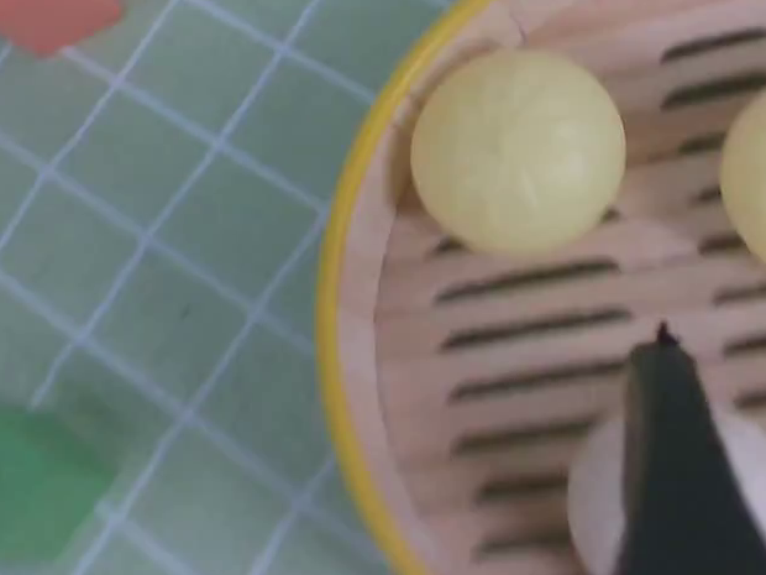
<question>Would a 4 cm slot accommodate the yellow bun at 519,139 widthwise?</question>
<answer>No.</answer>
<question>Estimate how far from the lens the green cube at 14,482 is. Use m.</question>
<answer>Approx. 0.324 m.</answer>
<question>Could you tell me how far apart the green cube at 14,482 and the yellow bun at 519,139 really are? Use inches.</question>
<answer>Approx. 7.1 in.</answer>
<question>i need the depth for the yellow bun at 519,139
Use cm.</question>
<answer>Approx. 26.8 cm.</answer>
